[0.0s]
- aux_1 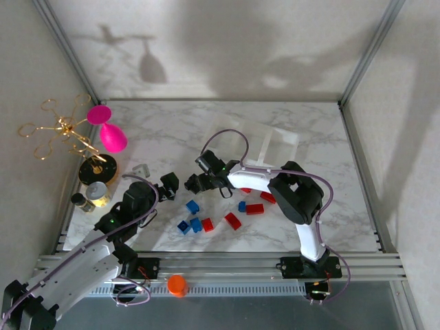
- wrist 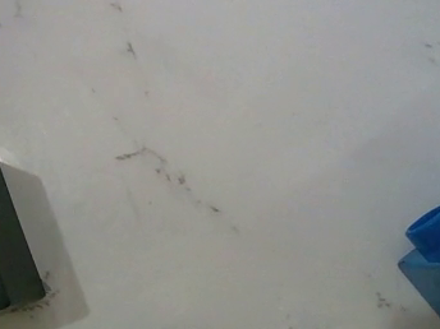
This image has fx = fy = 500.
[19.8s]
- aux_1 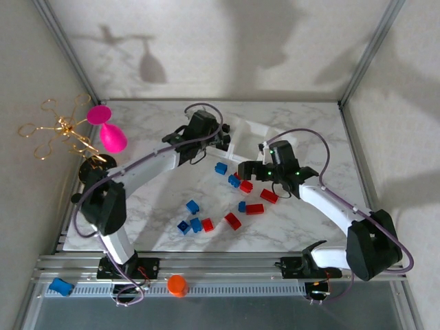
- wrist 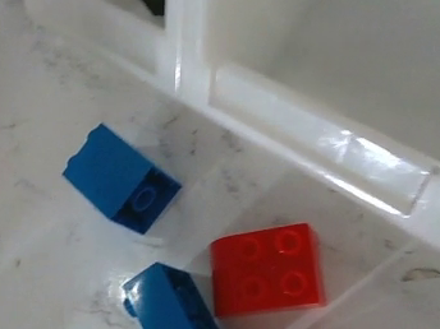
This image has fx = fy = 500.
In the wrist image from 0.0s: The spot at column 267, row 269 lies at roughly 4.0 inches from the camera.
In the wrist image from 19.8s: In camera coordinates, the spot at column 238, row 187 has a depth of 9.2 inches.
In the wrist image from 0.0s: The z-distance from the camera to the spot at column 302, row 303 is 3.9 inches.
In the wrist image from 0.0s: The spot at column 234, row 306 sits 3.9 inches from the camera.
